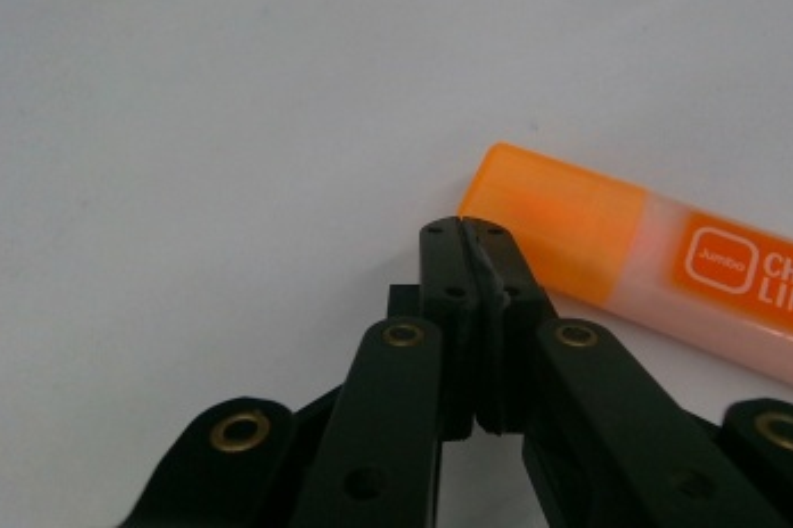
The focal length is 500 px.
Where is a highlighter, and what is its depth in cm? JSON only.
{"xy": [773, 303], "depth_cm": 10.0}
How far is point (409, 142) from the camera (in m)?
0.145
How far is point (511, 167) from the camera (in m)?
0.105
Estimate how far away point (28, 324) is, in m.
0.139
